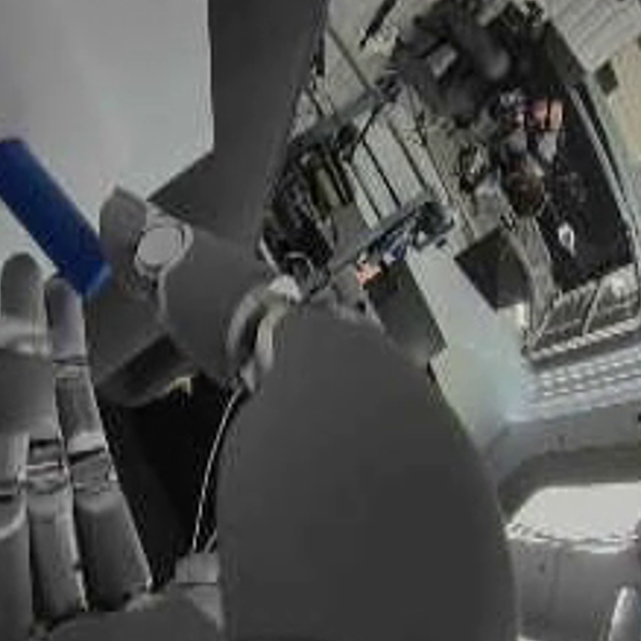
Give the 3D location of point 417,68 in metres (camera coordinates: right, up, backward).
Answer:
(0.633, 1.147, -2.217)

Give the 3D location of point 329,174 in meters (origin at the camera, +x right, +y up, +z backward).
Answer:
(0.046, 0.407, -1.391)

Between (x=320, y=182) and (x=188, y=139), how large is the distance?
1.286m

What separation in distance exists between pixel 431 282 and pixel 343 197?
2.192m

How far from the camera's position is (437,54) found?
86.63 inches

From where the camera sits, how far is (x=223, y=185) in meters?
0.272

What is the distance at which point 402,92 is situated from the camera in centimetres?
291.3

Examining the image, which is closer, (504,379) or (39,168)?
(39,168)

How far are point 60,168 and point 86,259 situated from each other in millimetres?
56

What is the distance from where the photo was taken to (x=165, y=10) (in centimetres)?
10.7

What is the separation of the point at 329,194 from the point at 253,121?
1248 mm

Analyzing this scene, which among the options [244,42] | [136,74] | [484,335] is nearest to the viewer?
[136,74]

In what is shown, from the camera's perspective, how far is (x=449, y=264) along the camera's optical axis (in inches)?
136.57

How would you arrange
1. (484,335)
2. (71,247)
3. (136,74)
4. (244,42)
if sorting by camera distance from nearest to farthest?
(71,247)
(136,74)
(244,42)
(484,335)

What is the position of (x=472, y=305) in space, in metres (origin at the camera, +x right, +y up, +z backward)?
(1.362, 0.120, -3.537)

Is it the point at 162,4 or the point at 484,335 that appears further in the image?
the point at 484,335

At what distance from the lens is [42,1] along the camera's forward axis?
2.72 inches

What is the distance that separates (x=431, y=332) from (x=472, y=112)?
1382 mm

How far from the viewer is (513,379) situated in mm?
3703

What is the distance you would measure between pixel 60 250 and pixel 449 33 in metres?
2.561

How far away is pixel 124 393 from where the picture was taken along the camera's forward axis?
122.7cm

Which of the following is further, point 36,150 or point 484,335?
point 484,335

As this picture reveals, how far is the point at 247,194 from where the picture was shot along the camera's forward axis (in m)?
0.325
